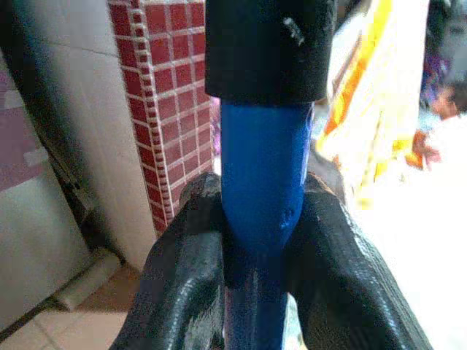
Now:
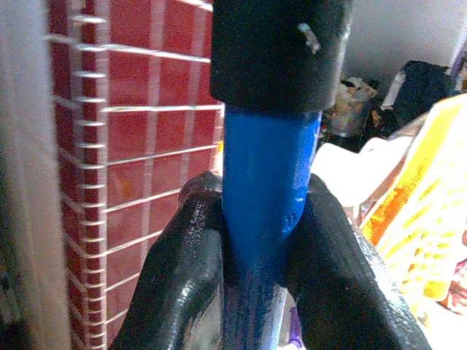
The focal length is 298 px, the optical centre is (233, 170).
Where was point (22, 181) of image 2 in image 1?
[81, 88]
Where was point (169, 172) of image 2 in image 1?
[182, 48]
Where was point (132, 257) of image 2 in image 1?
[170, 108]
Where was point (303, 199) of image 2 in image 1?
on the gripper
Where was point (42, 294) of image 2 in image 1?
[112, 168]
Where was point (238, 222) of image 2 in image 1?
on the gripper
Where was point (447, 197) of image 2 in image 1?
[400, 62]
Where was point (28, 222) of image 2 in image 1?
[91, 119]
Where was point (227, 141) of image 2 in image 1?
on the gripper
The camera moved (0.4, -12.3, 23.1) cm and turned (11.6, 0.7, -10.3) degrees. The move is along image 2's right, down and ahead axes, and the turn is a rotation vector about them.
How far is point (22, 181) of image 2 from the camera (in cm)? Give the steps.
Same point in image 1: (81, 88)
Lens distortion: small
Without the rotation = (81, 88) rotated by (-11.6, -0.7, 10.3) degrees = (94, 125)
Shift in x = 94 − 22 = 72 px
Pixels from centre = 94 − 233 = -139 px
Depth = (focal length × move right − pixels from centre × move ahead) ÷ shift = (298 × 0.4 − (-139) × 23.1) ÷ 72 = (119.2 − (-3210.9)) ÷ 72 = 3330.1 ÷ 72 = 46.3 cm
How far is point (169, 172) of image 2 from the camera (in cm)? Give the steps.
Same point in image 1: (182, 48)
Lens distortion: small
Without the rotation = (182, 48) rotated by (-11.6, -0.7, 10.3) degrees = (198, 107)
Shift in y = 107 − 172 = -65 px
Pixels from centre = 107 − 170 = -63 px
Depth = (focal length × move down − pixels from centre × move ahead) ÷ shift = (298 × (-12.3) − (-63) × 23.1) ÷ (-65) = (-3665.4 − (-1455.3)) ÷ (-65) = -2210.1 ÷ (-65) = 34.0 cm
